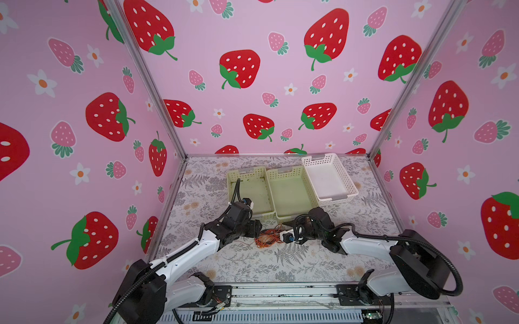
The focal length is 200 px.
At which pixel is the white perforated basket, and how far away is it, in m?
(327, 179), 1.128 m
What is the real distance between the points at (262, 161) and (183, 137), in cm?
48.6
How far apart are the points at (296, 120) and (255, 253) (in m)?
0.713
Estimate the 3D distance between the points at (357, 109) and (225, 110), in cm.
69.2
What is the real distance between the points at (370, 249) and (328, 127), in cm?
74.9
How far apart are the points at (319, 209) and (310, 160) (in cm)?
47.6
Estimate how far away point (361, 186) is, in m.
1.087
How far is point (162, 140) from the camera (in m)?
1.026
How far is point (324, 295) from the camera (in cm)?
76.8
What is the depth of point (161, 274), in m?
0.430
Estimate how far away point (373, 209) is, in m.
1.003
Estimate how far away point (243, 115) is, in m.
1.067
